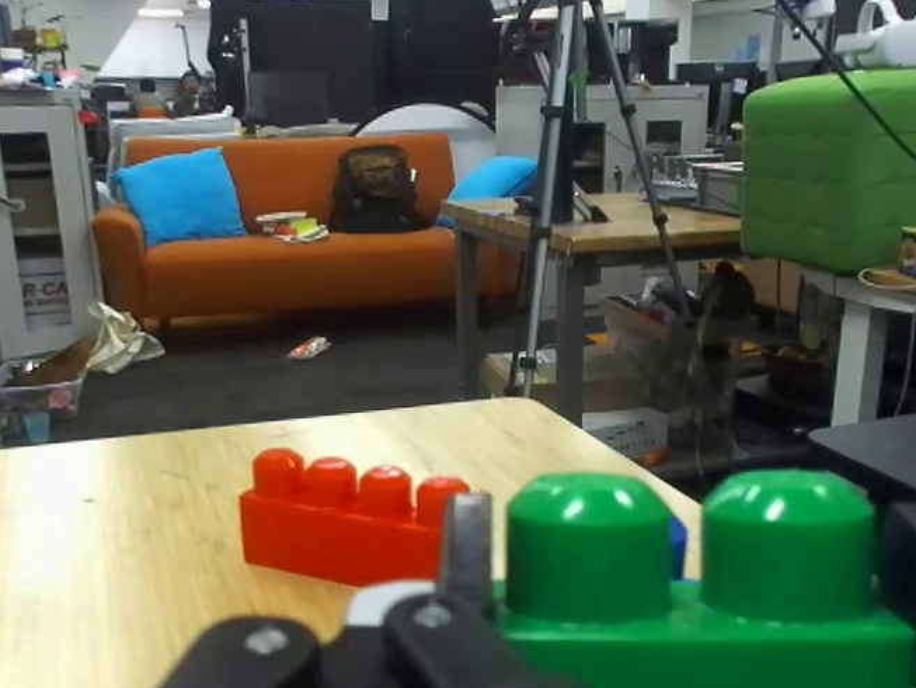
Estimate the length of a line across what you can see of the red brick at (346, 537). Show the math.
True size ≈ 5.8 cm
Edge pixels: (339, 583), (357, 470)
Size in pixels = √((357 − 339)² + (583 − 470)²) = 114 px
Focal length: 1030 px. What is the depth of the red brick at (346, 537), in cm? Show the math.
Distance from the camera = focal length × true size ÷ size in pixels = 1030 × 5.8 ÷ 114 = 52.4 cm
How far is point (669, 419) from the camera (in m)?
3.104
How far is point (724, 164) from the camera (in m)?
2.841
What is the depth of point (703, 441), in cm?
309.8
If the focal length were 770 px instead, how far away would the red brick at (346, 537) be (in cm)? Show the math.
Distance from the camera = focal length × true size ÷ size in pixels = 770 × 5.8 ÷ 114 = 39.2 cm
